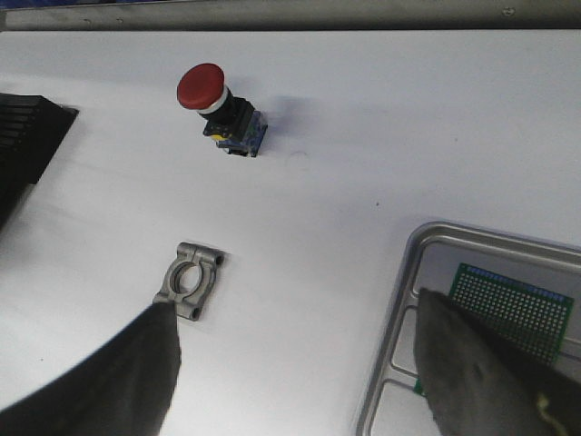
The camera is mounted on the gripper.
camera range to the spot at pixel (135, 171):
42.0 cm
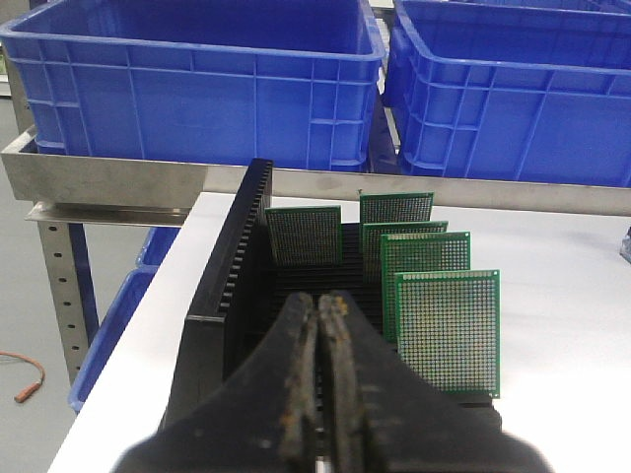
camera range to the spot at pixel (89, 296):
87.7 cm
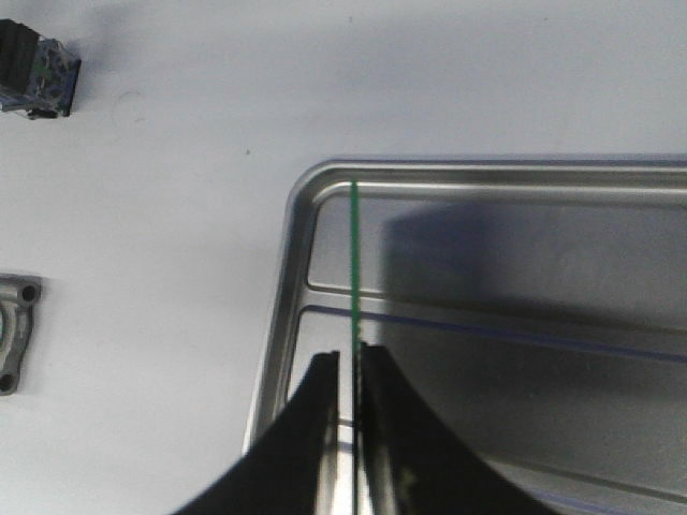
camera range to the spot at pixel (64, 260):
25.4 cm
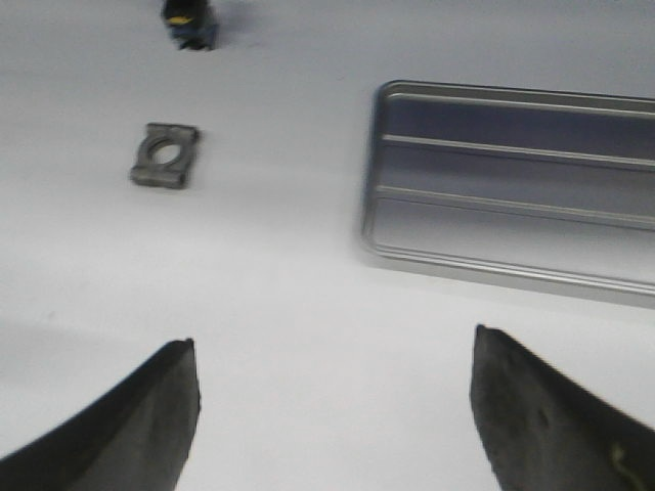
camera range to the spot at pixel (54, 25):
46.1 cm
